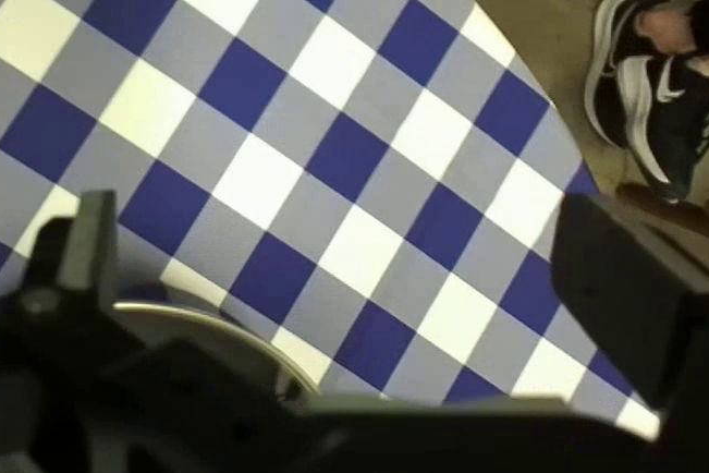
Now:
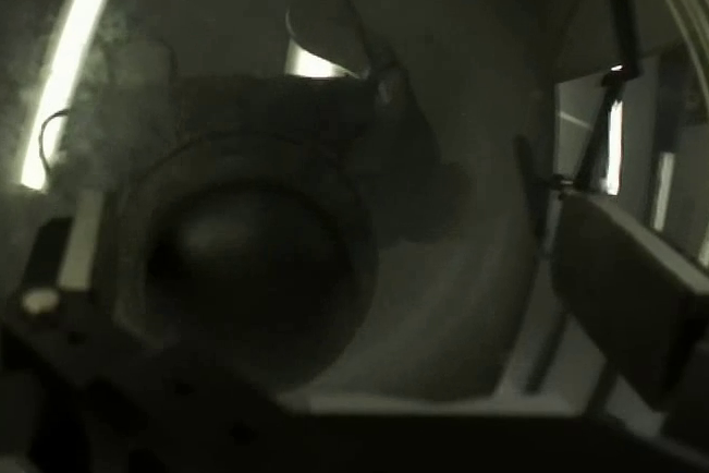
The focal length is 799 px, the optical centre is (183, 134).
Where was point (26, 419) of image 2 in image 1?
on the gripper
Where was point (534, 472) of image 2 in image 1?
on the gripper
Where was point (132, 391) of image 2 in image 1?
on the gripper
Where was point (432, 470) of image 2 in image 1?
on the gripper
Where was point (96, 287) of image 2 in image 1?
on the gripper
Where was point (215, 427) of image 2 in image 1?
on the gripper
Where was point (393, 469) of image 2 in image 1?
on the gripper
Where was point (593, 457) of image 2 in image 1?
on the gripper
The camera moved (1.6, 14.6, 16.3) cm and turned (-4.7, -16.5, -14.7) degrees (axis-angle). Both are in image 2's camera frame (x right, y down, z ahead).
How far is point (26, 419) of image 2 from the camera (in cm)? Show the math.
Same point in image 1: it moves with the camera, so can't triangulate
Depth ≈ 11.4 cm
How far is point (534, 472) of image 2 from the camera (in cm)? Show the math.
Same point in image 1: it moves with the camera, so can't triangulate
Depth ≈ 8.8 cm
